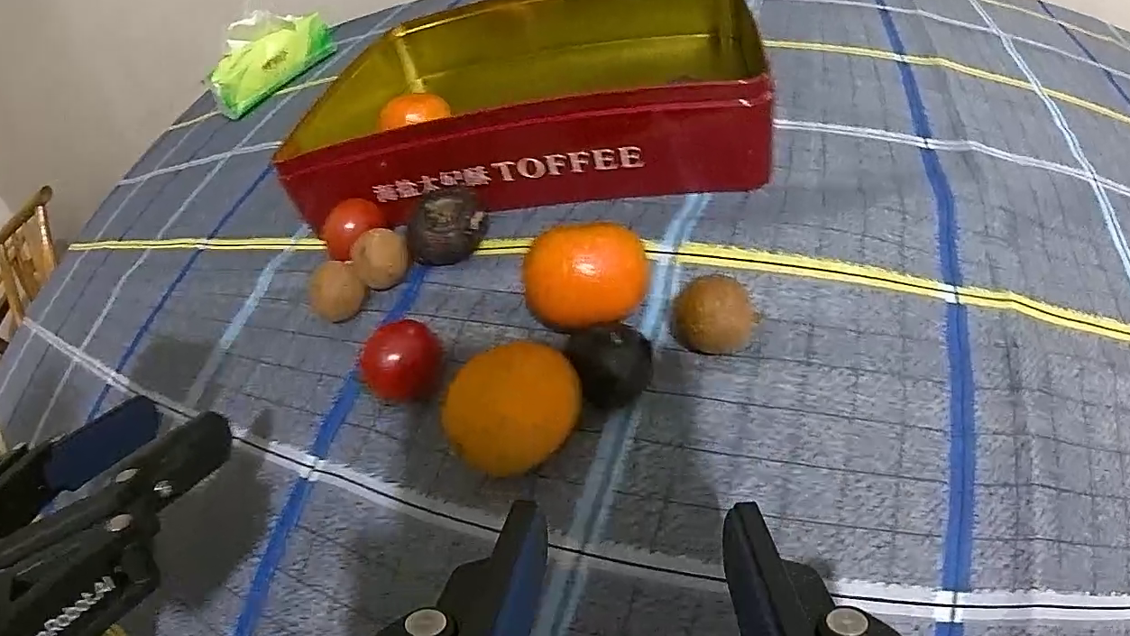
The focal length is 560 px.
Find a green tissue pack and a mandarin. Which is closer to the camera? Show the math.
Green tissue pack: pixel (272, 61), depth ≈ 40.9 cm
Mandarin: pixel (585, 273), depth ≈ 16.4 cm
Compare the depths: 16.4 < 40.9
Closer: mandarin
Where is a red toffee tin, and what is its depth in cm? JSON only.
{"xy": [547, 170], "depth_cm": 21.8}
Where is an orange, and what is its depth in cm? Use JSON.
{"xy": [511, 409], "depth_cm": 14.3}
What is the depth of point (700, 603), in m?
0.14
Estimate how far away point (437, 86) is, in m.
0.34
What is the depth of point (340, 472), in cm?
17.0
